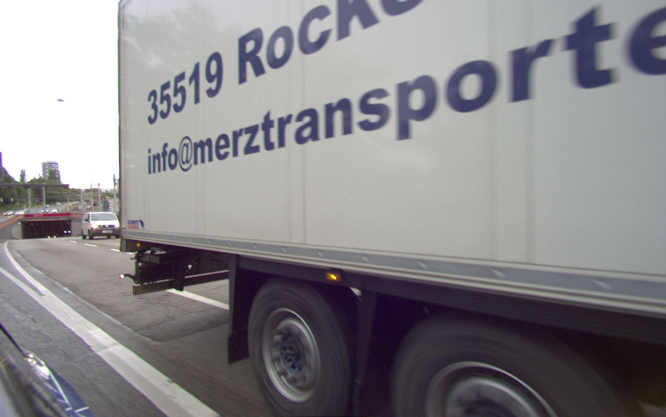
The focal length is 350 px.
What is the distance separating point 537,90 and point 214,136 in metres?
2.13

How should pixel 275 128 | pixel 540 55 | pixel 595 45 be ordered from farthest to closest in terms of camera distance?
1. pixel 275 128
2. pixel 540 55
3. pixel 595 45

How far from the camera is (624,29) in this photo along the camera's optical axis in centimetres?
109

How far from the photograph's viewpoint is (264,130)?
2141 millimetres

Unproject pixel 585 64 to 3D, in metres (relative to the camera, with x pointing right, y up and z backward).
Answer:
(0.86, 0.46, -1.16)

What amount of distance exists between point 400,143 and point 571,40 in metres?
0.67

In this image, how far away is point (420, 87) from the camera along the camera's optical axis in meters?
1.53

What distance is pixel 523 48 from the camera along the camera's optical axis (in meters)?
1.27

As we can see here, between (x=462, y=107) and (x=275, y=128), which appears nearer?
(x=462, y=107)

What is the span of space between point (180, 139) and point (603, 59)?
3.08 m

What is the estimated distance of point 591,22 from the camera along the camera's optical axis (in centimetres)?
113

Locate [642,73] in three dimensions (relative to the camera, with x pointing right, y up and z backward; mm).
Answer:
(980, 405, -1078)

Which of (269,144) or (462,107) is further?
(269,144)

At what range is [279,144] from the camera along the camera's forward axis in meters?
2.32

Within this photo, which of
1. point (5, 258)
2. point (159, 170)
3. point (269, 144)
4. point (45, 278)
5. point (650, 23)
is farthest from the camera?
point (5, 258)

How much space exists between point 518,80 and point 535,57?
0.35ft

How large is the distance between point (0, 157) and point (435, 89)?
4966 centimetres

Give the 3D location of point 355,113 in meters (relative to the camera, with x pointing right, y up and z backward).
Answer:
(0.14, 0.48, -1.82)

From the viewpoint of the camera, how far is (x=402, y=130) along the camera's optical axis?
1.51 metres

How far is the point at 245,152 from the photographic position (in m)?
2.57

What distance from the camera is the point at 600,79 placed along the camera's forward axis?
1.13m

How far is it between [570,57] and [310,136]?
1.33 metres
